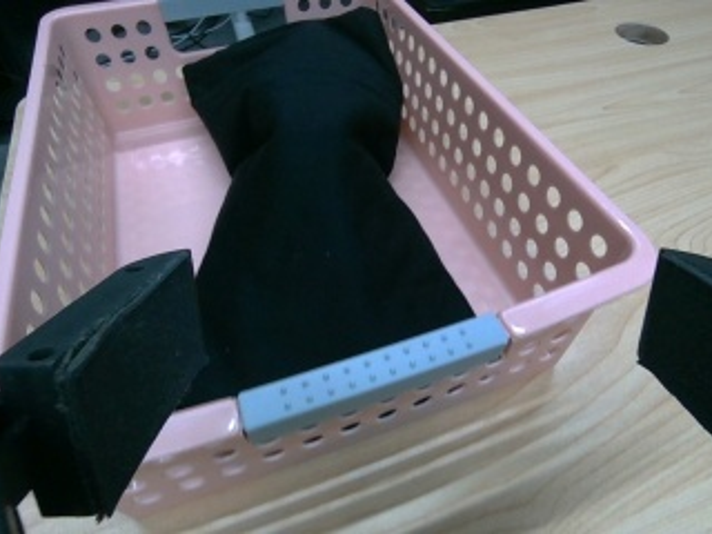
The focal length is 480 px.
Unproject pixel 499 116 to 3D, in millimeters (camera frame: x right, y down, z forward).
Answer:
(68, -71, 225)

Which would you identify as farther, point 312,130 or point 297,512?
point 312,130

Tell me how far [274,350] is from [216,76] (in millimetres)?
215

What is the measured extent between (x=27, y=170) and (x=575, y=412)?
0.25 m

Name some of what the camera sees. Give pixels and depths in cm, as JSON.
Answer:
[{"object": "black cloth", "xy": [317, 223], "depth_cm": 20.7}, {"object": "basket", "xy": [566, 261], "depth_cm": 20.2}, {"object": "grey grip strip", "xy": [374, 372], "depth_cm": 13.5}]

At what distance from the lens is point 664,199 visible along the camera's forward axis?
0.30 m

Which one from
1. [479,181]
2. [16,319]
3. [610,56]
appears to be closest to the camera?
[16,319]

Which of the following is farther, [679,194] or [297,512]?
[679,194]

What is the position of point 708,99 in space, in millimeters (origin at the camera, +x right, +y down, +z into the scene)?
(292, -139, 381)

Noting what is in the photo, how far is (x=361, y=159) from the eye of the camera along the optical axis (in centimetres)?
23.1

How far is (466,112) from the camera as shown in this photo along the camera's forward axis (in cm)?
25.2

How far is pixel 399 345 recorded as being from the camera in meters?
0.14

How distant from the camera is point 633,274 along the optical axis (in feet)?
0.51

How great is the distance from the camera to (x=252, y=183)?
22.6cm

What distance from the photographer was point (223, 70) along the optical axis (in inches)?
12.83

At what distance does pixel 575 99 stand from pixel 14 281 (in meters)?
0.39

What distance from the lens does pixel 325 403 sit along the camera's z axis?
131 mm

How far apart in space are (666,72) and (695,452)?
0.35 m
